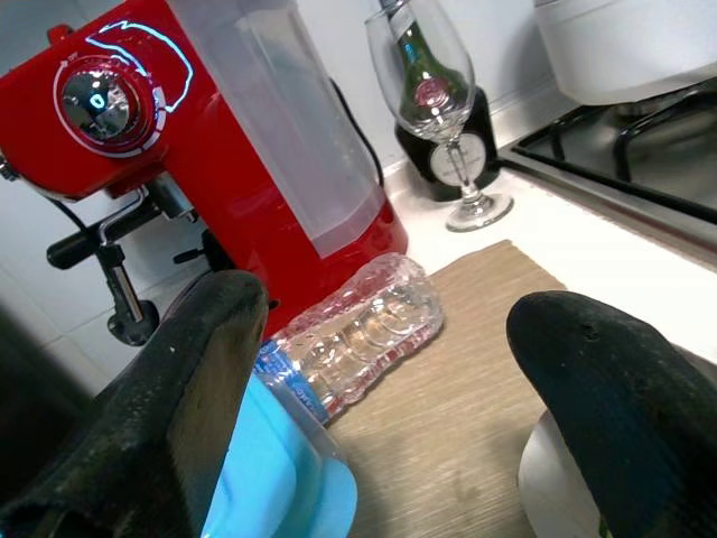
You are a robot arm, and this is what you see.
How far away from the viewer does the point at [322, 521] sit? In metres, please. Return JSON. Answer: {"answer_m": 0.140}
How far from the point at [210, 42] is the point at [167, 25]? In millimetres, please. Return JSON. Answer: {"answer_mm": 27}
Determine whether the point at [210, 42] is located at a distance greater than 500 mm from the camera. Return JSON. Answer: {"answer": false}
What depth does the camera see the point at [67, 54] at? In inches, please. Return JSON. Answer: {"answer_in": 11.6}
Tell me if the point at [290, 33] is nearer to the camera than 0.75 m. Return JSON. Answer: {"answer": true}
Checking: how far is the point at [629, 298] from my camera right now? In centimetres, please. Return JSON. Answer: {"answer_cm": 24.7}
